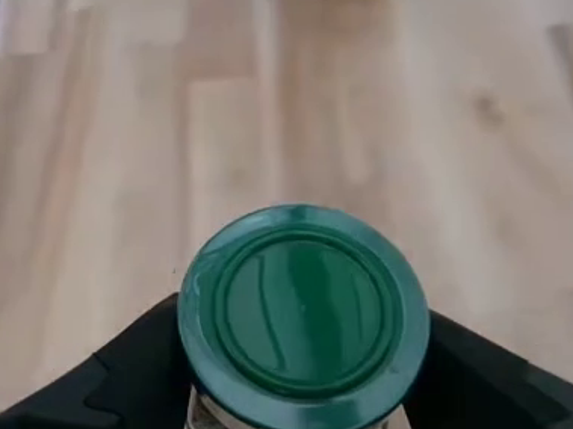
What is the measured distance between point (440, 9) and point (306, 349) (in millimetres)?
306

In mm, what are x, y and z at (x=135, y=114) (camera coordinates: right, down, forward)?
(-92, -61, 294)

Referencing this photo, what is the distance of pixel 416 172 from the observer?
27.5 cm

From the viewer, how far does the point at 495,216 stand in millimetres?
263

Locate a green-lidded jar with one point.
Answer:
(303,314)

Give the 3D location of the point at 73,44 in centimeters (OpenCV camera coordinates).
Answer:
(-14.2, -11.3, 32.0)

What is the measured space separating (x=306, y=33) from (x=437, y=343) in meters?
0.27

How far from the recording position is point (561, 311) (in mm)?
241

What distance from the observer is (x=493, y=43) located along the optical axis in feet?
1.03

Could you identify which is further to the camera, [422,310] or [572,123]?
[572,123]

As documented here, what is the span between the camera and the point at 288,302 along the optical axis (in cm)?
8.6

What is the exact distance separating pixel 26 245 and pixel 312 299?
0.22 metres

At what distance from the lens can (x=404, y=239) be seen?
0.26 metres

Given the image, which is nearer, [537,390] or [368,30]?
[537,390]

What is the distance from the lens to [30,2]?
338 millimetres

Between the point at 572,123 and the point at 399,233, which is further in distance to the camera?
the point at 572,123

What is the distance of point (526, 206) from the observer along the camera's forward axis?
0.871 feet

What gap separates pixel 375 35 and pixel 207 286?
0.899ft
